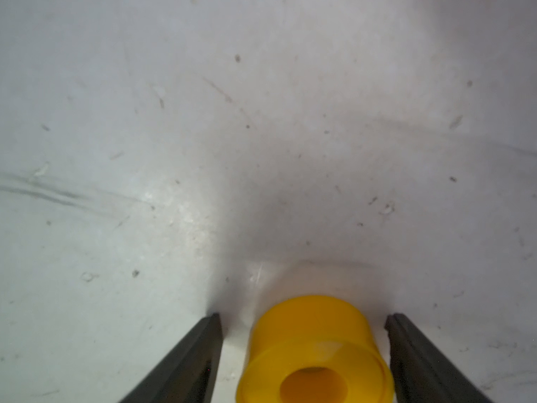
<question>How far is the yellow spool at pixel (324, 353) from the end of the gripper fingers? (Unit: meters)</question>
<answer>Around 0.017 meters to the yellow spool at pixel (324, 353).</answer>
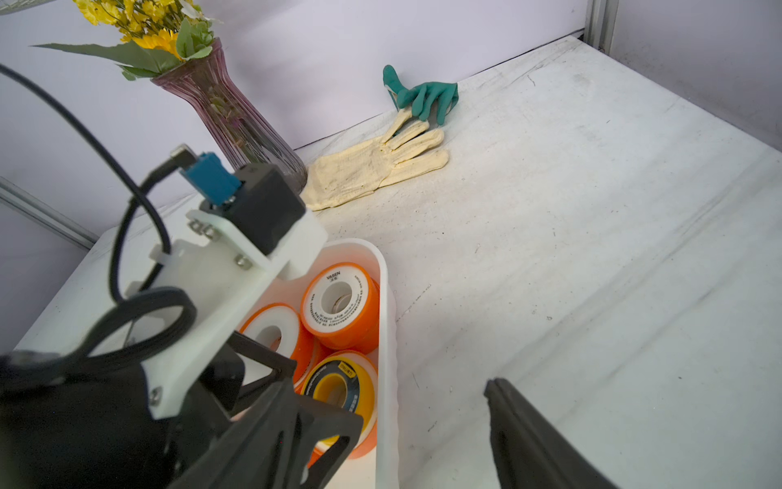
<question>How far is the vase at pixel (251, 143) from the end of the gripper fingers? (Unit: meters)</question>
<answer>Around 0.417 meters to the vase at pixel (251, 143).</answer>
